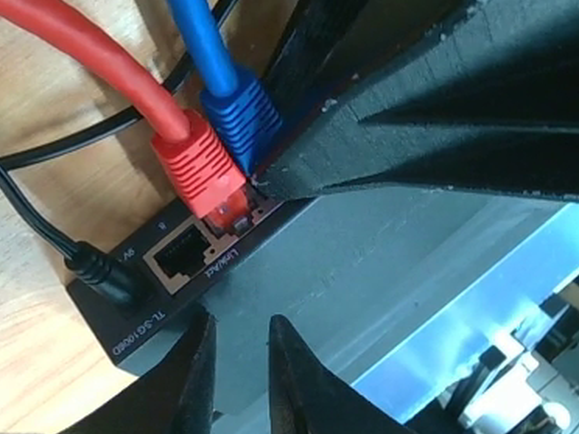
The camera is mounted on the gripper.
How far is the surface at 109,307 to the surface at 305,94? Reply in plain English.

Straight line: 66 mm.

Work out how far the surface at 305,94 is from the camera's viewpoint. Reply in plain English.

It's 121 mm away.

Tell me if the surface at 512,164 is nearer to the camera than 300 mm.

Yes.

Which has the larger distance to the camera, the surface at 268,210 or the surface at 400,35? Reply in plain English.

The surface at 268,210 lies farther out.

